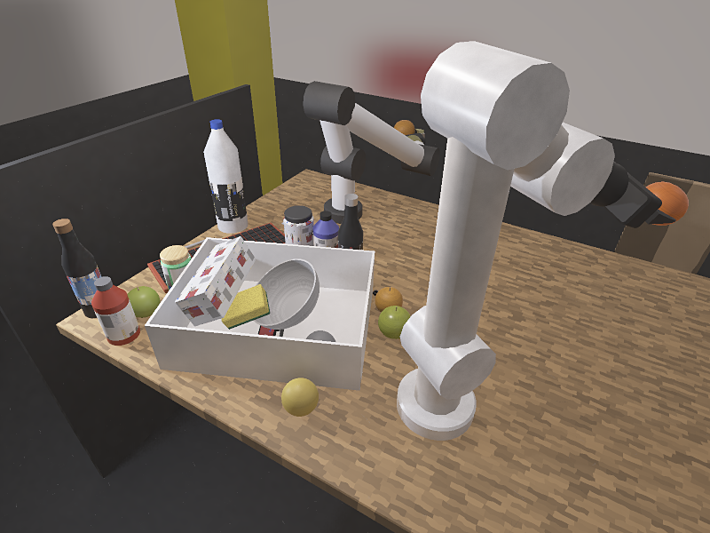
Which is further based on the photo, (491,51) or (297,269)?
(297,269)

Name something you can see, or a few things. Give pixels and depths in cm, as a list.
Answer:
- ball (300, 397): 76.7 cm
- bowl (289, 293): 98.2 cm
- box (216, 282): 84.6 cm
- bottle (225, 180): 119.7 cm

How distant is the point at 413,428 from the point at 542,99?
0.57 metres

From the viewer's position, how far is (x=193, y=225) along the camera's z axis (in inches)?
61.90

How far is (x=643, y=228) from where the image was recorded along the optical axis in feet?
7.93

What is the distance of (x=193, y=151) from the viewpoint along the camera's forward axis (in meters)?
1.47

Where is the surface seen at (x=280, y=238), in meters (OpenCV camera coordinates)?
(-0.207, -0.078, 1.245)

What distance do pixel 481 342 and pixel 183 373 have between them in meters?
0.57

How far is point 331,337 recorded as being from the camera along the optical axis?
34.77 inches

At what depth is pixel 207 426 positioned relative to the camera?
1.75 metres

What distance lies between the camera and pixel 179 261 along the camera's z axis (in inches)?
38.46

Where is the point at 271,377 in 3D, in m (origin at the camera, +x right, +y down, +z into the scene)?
(-0.162, 0.216, 0.862)

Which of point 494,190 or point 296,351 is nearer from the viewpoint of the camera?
point 494,190

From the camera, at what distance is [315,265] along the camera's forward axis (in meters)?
1.06

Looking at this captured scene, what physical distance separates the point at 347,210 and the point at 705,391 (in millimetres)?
804

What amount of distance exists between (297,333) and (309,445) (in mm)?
267

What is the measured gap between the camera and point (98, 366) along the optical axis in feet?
4.61

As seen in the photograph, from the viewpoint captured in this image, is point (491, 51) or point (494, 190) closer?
point (491, 51)
